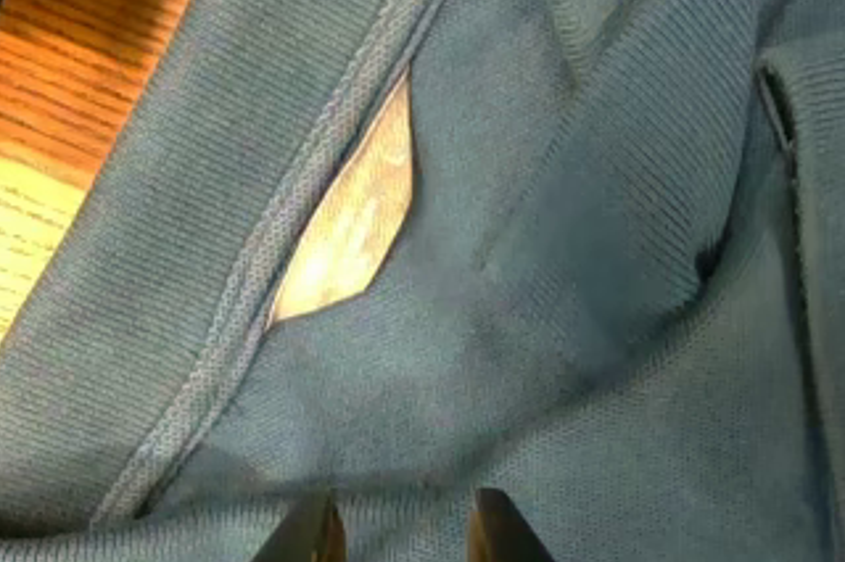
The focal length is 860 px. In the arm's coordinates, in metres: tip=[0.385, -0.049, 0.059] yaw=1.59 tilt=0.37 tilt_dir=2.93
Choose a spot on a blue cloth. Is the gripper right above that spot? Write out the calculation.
Blue cloth: at (809, 304)
Going straight down, the gripper lands at: (377, 375)
Offset right in the image ≈ 0.075 m
Offset up in the image ≈ 0.016 m
Image right, in the arm's axes = (cos(yaw), sin(yaw)) = (cos(1.59), sin(1.59)) = (-0.019, 1.000)
Image up, in the arm's axes = (-sin(yaw), cos(yaw)) = (-1.000, -0.019)
Move = offset right * image right + offset up * image up = 0.075 * (-0.019, 1.000) + 0.016 * (-1.000, -0.019) = (-0.017, 0.075) m
Goal = tip + move = (0.385, -0.049) + (-0.017, 0.075) = (0.368, 0.026) m
Length of the move = sqrt((-0.017)^2 + 0.075^2) = 0.077 m
Lined up (within 0.02 m)? 0.077 >= 0.02, so no
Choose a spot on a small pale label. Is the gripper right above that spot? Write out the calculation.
Small pale label: at (355, 222)
Going straight down, the gripper lands at: (377, 375)
Offset right in the image ≈ -0.004 m
Offset up in the image ≈ 0.029 m
Image right, in the arm's axes = (cos(yaw), sin(yaw)) = (cos(1.59), sin(1.59)) = (-0.019, 1.000)
Image up, in the arm's axes = (-sin(yaw), cos(yaw)) = (-1.000, -0.019)
Move = offset right * image right + offset up * image up = -0.004 * (-0.019, 1.000) + 0.029 * (-1.000, -0.019) = (-0.029, -0.005) m
Goal = tip + move = (0.385, -0.049) + (-0.029, -0.005) = (0.356, -0.054) m
Length of the move = sqrt((-0.029)^2 + (-0.005)^2) = 0.029 m
Lined up (within 0.02 m)? 0.029 >= 0.02, so no
